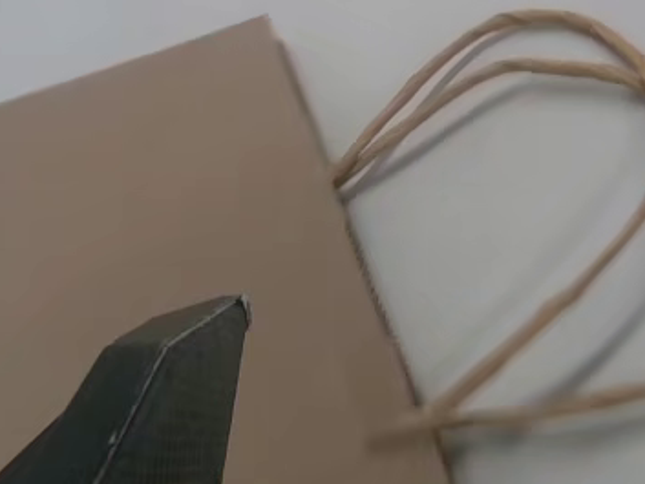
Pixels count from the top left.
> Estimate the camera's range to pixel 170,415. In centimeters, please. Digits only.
7.4
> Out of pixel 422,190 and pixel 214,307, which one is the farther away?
pixel 422,190
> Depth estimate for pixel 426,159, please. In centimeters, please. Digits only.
18.8
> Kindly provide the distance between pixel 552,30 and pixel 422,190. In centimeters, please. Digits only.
5.6
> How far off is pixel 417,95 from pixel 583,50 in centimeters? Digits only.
4.5
